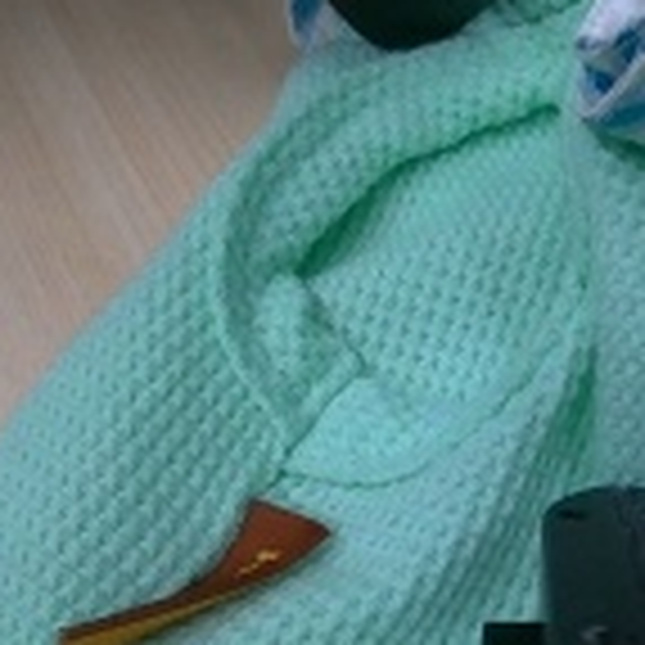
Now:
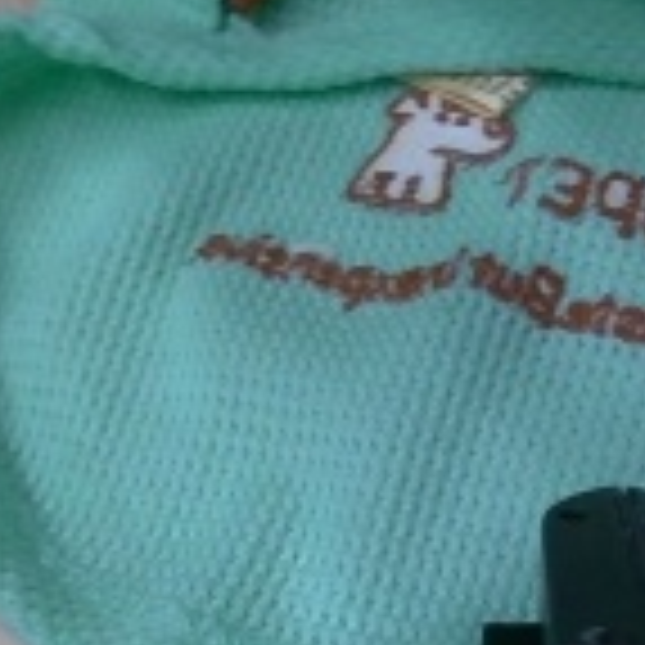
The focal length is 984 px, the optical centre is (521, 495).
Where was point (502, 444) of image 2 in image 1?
out of view
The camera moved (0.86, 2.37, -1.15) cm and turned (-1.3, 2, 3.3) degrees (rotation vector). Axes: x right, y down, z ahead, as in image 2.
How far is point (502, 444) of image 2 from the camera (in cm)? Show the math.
In image 1: out of view, so can't triangulate
Depth: about 10.5 cm
